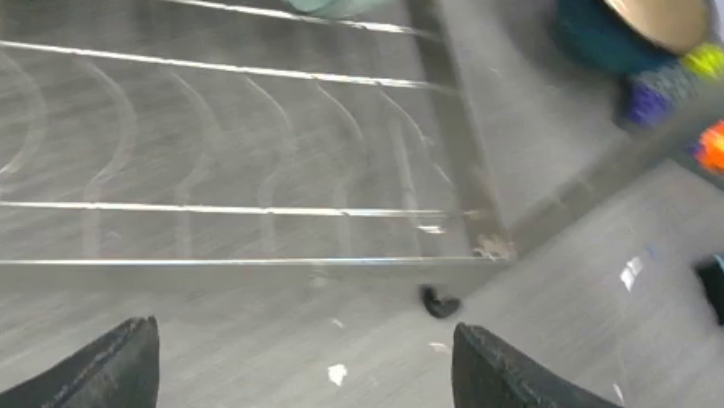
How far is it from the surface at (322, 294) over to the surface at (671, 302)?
25.5 cm
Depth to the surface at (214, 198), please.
36.4 cm
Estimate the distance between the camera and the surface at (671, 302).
47.7 cm
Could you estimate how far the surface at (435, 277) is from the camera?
39.7 cm
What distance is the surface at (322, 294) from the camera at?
36.5 cm
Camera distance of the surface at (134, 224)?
33.8 cm
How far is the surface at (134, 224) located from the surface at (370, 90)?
18.1 cm
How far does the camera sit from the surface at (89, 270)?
31.2 cm
